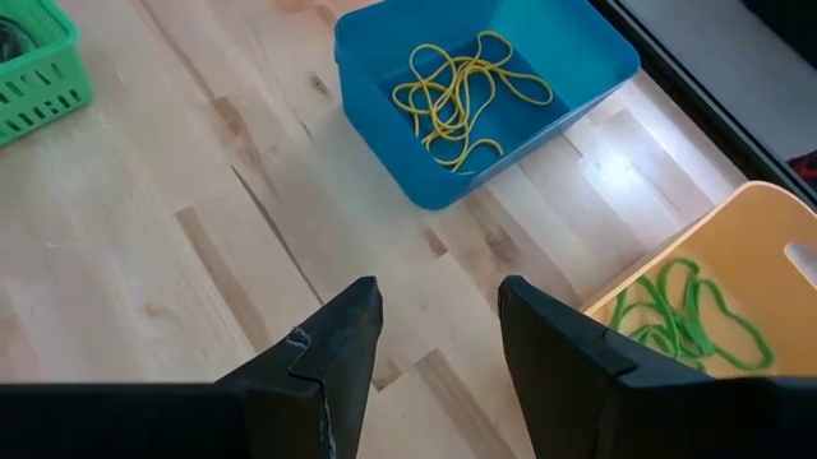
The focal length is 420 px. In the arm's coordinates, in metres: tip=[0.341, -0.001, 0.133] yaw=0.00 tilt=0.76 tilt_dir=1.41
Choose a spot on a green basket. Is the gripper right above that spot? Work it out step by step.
Green basket: pixel (44, 77)
Where the gripper would land: (386, 351)
Error right in the image ≈ -0.195 m
Error up in the image ≈ 0.134 m
Image right, in the arm's axes = (cos(yaw), sin(yaw)) = (cos(0.00), sin(0.00)) = (1.000, 0.000)
Image up, in the arm's axes = (-sin(yaw), cos(yaw)) = (0.000, 1.000)
Move = error right × image right + error up × image up = -0.195 × (1.000, 0.000) + 0.134 × (0.000, 1.000) = (-0.195, 0.134) m
Goal = tip + move = (0.341, -0.001) + (-0.195, 0.134) = (0.146, 0.133) m
Distance to move = √((-0.195)² + 0.134²) = 0.237 m
Lined up (within 0.02 m)? 0.237 ≥ 0.02, so no
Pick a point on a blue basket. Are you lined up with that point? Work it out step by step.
Blue basket: pixel (571, 46)
Where the gripper would land: (386, 351)
Error right in the image ≈ 0.135 m
Error up in the image ≈ 0.225 m
Image right, in the arm's axes = (cos(yaw), sin(yaw)) = (cos(0.00), sin(0.00)) = (1.000, 0.000)
Image up, in the arm's axes = (-sin(yaw), cos(yaw)) = (0.000, 1.000)
Move = error right × image right + error up × image up = 0.135 × (1.000, 0.000) + 0.225 × (0.000, 1.000) = (0.135, 0.225) m
Goal = tip + move = (0.341, -0.001) + (0.135, 0.225) = (0.476, 0.224) m
Distance to move = √(0.135² + 0.225²) = 0.262 m
Lined up (within 0.02 m)? 0.262 ≥ 0.02, so no
